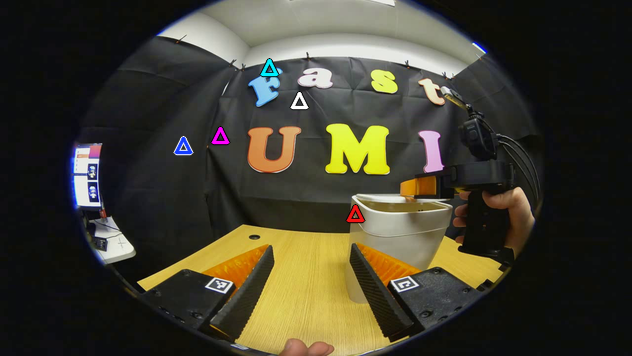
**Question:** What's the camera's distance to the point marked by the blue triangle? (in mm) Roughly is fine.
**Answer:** About 595mm.

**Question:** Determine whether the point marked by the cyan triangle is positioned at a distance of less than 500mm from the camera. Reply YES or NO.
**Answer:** NO.

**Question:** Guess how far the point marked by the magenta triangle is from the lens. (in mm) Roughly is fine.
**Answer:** About 788mm.

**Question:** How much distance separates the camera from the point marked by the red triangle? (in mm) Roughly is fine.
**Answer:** About 331mm.

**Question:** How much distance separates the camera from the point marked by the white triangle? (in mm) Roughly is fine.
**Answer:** About 820mm.

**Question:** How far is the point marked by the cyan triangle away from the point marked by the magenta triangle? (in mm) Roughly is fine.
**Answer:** About 668mm.

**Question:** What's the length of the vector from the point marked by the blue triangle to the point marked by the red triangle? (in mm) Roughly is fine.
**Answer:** About 871mm.

